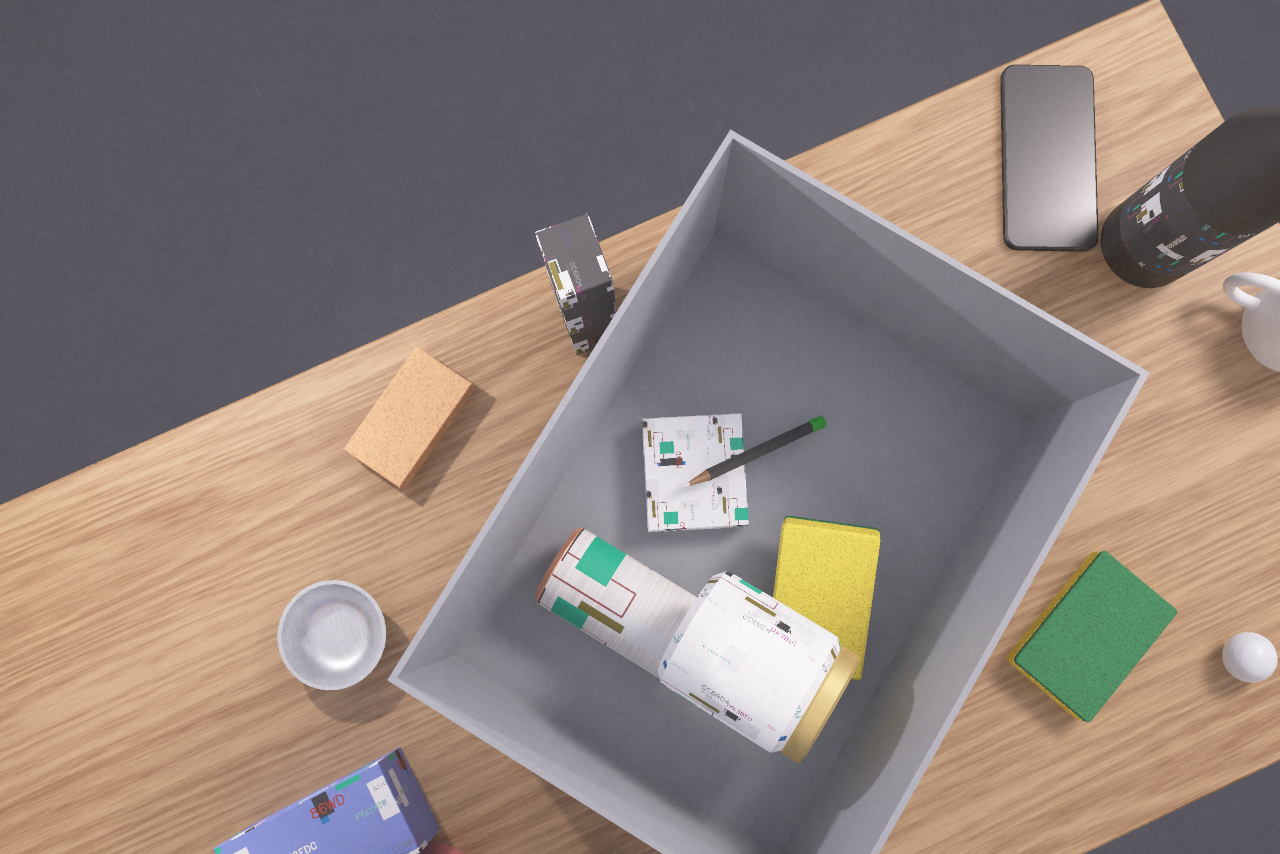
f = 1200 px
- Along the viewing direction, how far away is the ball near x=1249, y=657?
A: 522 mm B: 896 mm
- B
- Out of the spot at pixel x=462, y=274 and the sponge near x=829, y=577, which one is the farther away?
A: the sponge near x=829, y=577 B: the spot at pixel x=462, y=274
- B
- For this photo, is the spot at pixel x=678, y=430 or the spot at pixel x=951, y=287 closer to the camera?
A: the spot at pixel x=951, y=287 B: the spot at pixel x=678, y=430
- A
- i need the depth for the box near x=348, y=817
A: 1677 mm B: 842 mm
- B
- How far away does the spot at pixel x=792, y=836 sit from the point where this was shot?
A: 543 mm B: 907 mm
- B
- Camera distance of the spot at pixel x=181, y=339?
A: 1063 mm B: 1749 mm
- B
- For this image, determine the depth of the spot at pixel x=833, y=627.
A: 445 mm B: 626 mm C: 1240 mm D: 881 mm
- D
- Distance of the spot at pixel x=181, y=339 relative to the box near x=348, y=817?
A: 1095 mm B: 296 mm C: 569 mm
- A
